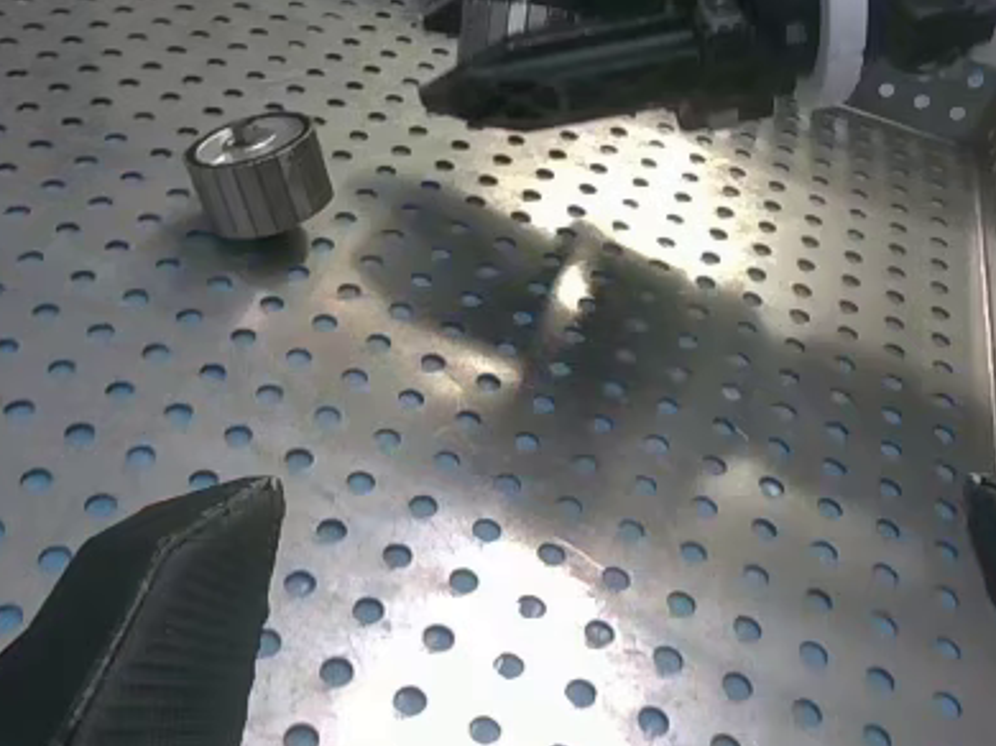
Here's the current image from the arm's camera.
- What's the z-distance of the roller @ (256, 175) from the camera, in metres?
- Approximately 0.260 metres.
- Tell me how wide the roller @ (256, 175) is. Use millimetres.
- About 35 millimetres.
